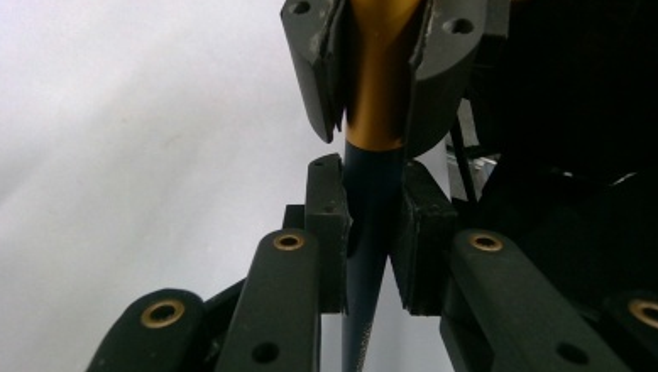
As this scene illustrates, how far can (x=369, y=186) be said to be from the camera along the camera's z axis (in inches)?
3.49

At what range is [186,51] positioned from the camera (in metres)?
0.30

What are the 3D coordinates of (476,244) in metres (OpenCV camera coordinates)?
(0.029, 0.011, 0.073)

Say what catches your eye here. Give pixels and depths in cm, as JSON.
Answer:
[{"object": "dark handle", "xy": [372, 225], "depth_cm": 9.3}, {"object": "ferrule", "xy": [378, 73], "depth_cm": 7.3}]

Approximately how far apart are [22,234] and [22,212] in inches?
0.52

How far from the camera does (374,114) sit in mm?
78

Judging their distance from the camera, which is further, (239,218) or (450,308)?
(239,218)

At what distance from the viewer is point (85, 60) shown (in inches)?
10.39

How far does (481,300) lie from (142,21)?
351mm

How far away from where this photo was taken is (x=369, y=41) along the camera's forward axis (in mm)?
69

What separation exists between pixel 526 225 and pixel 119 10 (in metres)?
0.38

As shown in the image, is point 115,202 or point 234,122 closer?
point 115,202

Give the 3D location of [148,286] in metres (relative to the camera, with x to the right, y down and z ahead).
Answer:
(-0.089, 0.049, 0.179)

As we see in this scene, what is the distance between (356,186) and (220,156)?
0.17m

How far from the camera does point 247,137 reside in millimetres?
260

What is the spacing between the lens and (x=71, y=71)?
25.3 centimetres

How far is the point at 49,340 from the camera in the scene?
0.15 meters

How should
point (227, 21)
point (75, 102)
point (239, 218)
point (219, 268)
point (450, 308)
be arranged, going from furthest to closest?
point (227, 21), point (75, 102), point (239, 218), point (219, 268), point (450, 308)
